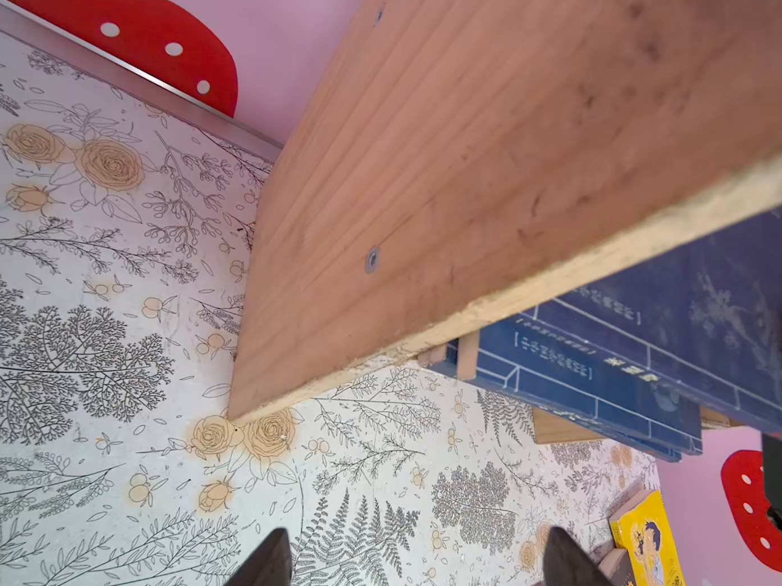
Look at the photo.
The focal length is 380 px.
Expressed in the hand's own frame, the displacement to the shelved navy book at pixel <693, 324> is 4 inches to the right, 1 inch up and 3 inches forward.
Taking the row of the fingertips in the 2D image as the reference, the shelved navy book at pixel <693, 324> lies above it.
